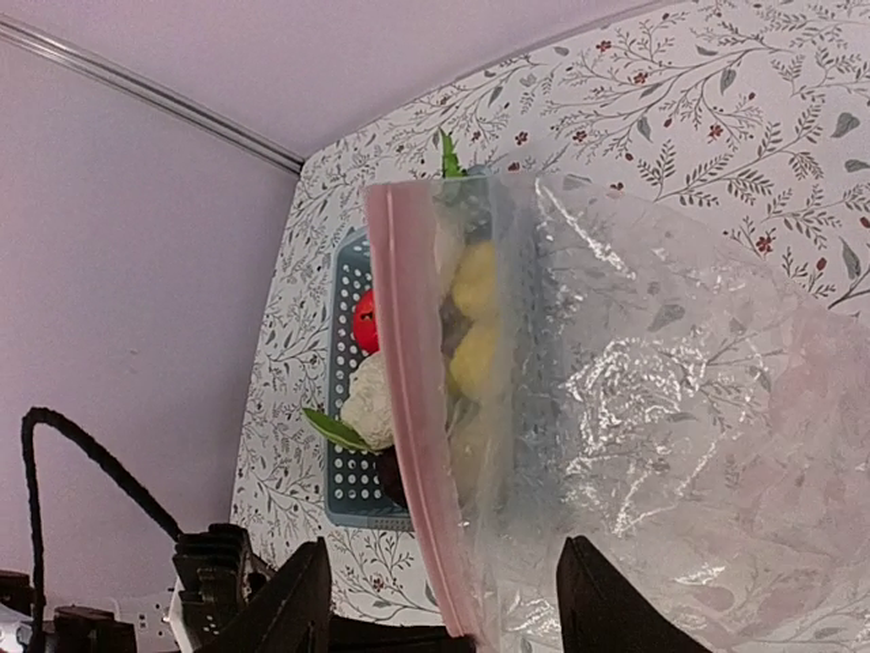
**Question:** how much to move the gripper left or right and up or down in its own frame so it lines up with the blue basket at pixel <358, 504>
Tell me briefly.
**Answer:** Shift 8 cm left and 25 cm down.

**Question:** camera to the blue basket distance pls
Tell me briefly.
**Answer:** 42 cm or so.

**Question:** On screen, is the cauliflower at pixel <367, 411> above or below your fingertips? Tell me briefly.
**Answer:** In the frame, the cauliflower at pixel <367, 411> is above the fingertips.

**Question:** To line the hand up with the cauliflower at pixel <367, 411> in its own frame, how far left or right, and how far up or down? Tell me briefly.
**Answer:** You'd move 6 cm left and 14 cm down.

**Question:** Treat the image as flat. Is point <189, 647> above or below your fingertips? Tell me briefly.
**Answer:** In the image, point <189, 647> is below the fingertips.

